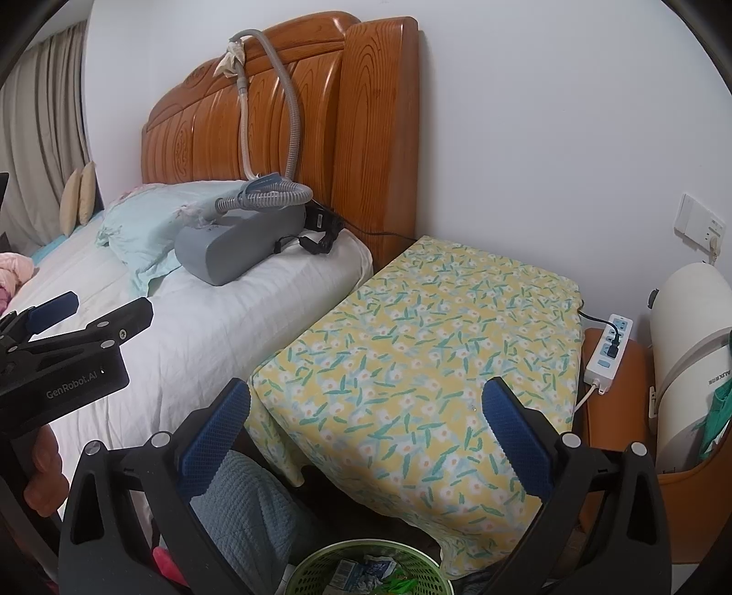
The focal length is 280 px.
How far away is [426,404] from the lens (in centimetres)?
31.2

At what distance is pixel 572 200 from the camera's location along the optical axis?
0.445 metres

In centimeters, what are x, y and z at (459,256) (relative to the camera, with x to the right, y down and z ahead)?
(20.2, -9.7, 57.8)

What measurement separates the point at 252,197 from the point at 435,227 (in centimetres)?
45.3

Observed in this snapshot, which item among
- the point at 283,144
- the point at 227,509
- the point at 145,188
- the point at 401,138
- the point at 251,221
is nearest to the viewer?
the point at 227,509

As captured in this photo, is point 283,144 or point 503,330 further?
point 283,144

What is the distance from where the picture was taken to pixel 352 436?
28.3 centimetres

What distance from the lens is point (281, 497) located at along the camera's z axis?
301 millimetres

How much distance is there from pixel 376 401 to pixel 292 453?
0.181 m

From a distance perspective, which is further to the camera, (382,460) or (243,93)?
(243,93)

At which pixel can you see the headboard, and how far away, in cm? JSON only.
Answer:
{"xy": [366, 114], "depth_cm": 46.7}

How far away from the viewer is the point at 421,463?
0.253 metres

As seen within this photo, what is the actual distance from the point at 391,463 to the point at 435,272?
0.371 m

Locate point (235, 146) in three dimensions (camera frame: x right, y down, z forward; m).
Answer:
(-0.363, -0.432, 0.643)

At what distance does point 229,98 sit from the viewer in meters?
0.616

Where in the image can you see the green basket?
[370,569]

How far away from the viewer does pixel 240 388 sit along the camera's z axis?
9.8 cm

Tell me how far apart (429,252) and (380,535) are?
68.8 cm

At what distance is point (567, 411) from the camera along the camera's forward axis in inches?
10.83
